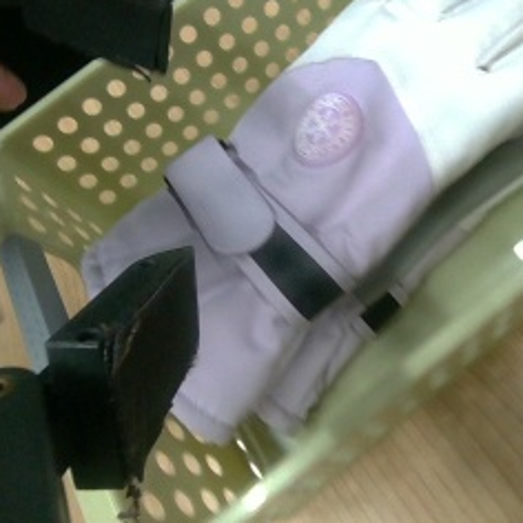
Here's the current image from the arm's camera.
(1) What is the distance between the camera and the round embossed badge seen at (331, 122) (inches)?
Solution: Around 7.2 in.
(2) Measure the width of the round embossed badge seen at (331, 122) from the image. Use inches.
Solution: Around 1.2 in.
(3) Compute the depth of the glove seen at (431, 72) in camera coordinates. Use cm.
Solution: Around 18.1 cm.
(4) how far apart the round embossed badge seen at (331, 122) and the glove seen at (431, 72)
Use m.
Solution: Around 0.042 m.
